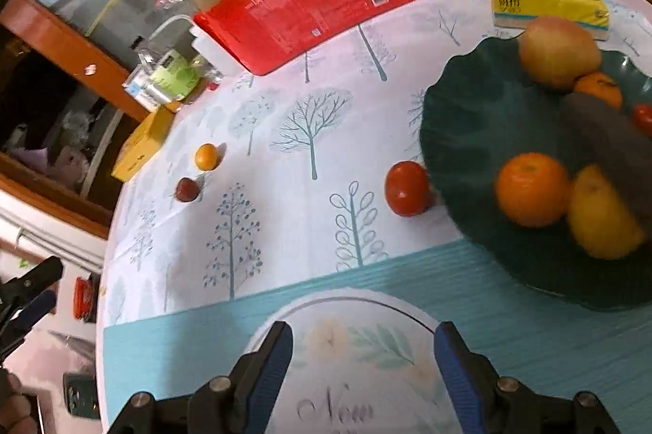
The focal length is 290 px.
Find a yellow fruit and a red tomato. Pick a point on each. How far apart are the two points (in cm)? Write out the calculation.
Yellow fruit: at (600, 219), depth: about 10.9 cm
Red tomato: at (407, 188), depth: about 17.8 cm
Gap in the image plane: about 9.4 cm
Depth gap = 17.8 - 10.9 = 6.9 cm
Total distance = sqrt(gap in the image plane^2 + depth gap^2) = sqrt(9.4^2 + 6.9^2) = 11.7 cm
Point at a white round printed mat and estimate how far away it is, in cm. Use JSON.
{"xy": [362, 399], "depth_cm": 17.4}
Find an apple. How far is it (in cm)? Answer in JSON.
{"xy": [559, 50], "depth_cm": 13.0}
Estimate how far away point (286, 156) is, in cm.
27.3
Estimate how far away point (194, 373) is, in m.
0.24
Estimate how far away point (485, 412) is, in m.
0.07
